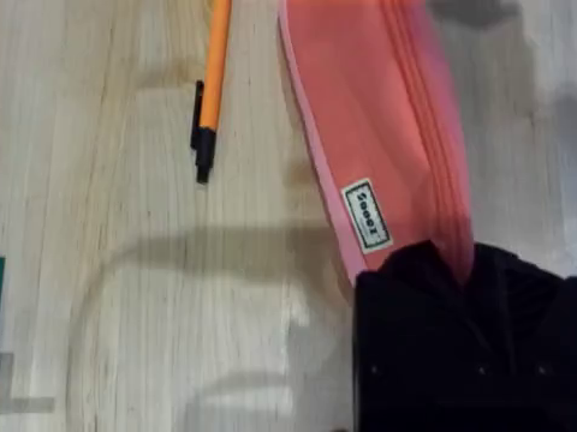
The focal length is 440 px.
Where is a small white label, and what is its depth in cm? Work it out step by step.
Position in the image: (361, 202)
Endpoints: (354, 184), (378, 249)
Apparent span = √((378 − 354)² + (249 − 184)²) = 69 px
Real span ≈ 3.4 cm
Distance from the camera = focal length × real span ÷ apparent span = 440 × 3.4 ÷ 69 = 21.7 cm
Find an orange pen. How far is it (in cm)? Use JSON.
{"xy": [210, 88], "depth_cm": 26.6}
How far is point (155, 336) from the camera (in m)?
0.250
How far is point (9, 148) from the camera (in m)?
0.257
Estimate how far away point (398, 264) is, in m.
0.168
